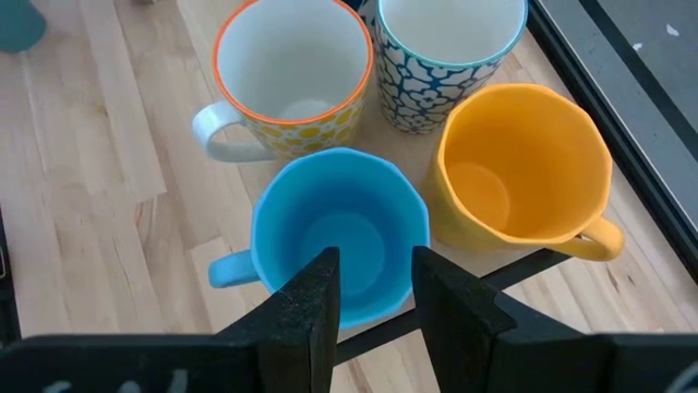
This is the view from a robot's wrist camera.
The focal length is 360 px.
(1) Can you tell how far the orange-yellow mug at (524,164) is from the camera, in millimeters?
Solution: 238 mm.
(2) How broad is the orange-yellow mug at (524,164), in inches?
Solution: 3.6 in.
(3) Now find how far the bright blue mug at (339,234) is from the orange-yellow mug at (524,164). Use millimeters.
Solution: 136 mm.
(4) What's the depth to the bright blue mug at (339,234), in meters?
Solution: 0.259 m.
